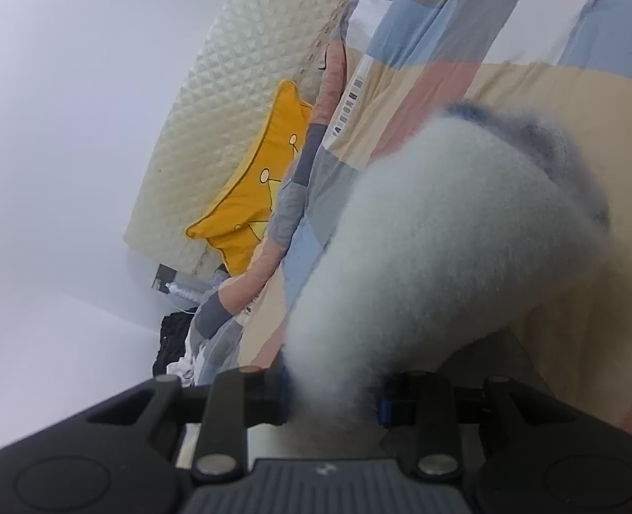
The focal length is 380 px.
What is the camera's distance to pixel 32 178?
4.448 ft

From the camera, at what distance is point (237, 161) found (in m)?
1.35

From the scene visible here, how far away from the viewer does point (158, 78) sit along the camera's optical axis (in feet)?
4.09

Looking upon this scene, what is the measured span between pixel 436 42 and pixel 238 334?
88.3cm

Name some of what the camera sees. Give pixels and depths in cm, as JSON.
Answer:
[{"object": "pale wall", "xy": [27, 153], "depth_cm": 129.5}]

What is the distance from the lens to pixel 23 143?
49.74 inches

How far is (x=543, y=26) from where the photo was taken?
0.34 meters

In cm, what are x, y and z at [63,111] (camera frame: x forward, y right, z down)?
(124.4, -107.6, -62.1)

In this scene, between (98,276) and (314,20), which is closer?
(314,20)

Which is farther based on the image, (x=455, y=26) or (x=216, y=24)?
(x=216, y=24)

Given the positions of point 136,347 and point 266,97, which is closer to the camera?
point 266,97

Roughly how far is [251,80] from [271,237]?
62.2 cm

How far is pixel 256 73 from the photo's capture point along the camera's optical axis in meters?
1.21

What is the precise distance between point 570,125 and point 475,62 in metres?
0.26

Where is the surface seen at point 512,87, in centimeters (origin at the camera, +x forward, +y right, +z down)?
(36.1, 22.6, -19.9)

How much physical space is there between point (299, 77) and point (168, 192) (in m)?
0.67

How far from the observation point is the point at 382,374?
10.3cm

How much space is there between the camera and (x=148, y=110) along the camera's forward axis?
4.290ft
